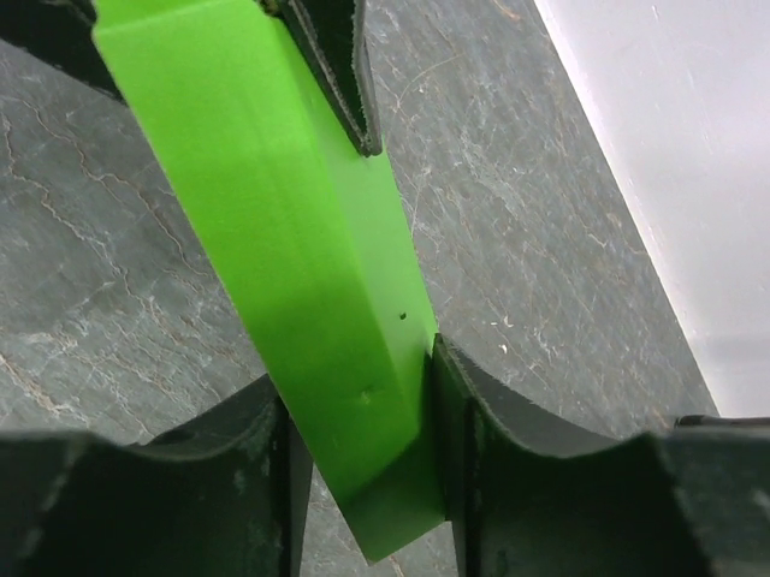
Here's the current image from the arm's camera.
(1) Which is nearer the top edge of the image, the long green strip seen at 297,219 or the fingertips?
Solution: the long green strip seen at 297,219
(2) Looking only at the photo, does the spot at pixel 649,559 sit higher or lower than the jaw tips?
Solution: lower
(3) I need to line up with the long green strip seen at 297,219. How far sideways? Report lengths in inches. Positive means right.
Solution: -0.5
